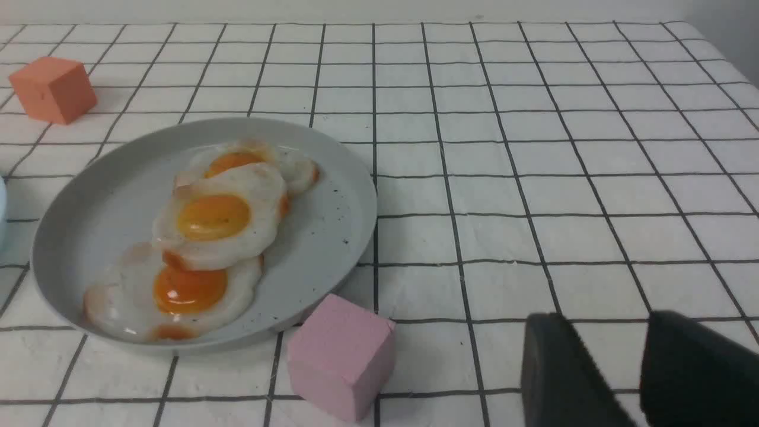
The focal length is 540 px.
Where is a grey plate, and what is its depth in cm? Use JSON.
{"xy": [101, 212], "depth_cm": 32.6}
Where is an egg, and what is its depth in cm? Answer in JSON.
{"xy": [151, 301], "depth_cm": 27.3}
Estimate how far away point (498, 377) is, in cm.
24.8
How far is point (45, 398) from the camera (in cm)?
24.2
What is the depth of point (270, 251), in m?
0.31
